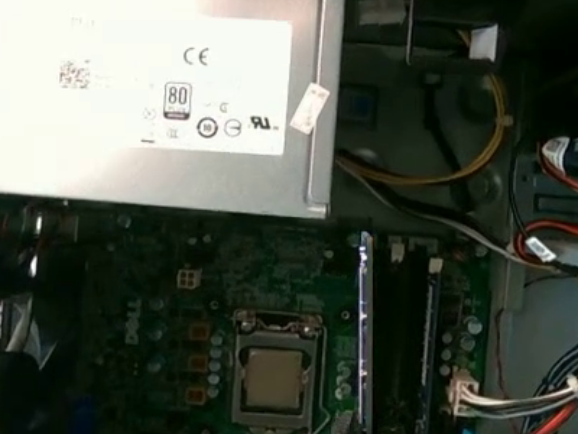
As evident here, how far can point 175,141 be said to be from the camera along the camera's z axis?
18.8 cm

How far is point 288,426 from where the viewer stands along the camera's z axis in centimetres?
32.5

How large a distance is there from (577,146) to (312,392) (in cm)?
19.2

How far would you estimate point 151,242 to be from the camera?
333mm

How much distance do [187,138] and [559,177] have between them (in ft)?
0.565

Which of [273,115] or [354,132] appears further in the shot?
[354,132]

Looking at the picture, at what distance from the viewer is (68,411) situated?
28.7 centimetres

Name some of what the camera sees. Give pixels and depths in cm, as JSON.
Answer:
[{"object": "motherboard", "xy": [161, 337], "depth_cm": 33.5}]

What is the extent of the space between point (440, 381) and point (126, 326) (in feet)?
0.591

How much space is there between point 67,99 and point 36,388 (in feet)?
0.442

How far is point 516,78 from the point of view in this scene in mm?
320

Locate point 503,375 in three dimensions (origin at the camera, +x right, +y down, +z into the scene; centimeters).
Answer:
(12.7, 9.4, 33.0)

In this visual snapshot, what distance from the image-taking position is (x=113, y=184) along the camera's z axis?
0.190 m

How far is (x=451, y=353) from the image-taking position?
31.3 cm

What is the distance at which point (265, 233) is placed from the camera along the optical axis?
329 millimetres

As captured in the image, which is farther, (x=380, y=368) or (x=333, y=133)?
(x=380, y=368)

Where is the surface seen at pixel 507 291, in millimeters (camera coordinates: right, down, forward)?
(127, 43, 323)
